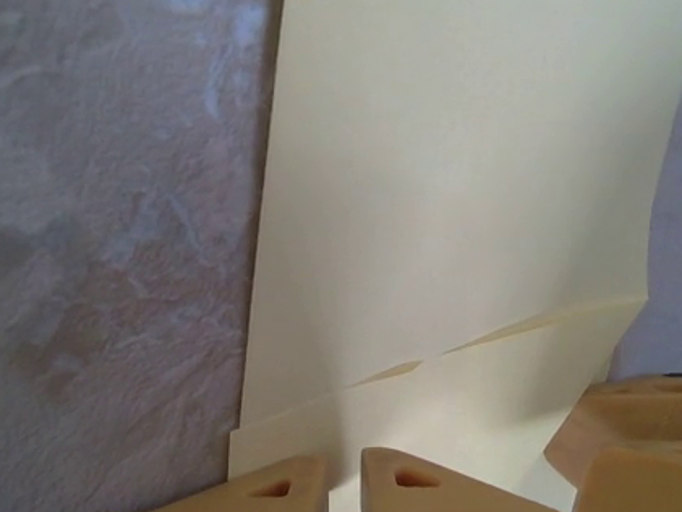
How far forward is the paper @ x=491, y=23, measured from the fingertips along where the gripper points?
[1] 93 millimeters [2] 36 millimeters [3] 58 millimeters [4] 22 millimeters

4

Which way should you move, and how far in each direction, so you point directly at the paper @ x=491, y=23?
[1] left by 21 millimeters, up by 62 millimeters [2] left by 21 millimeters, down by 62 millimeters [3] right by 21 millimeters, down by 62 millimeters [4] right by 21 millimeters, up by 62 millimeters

4

